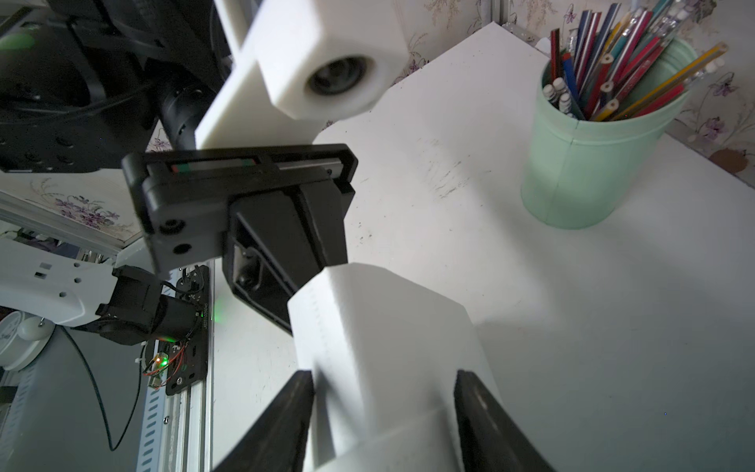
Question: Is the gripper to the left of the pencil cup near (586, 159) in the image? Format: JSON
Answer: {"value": true}

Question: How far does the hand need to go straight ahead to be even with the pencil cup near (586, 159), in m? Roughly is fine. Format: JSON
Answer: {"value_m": 0.17}

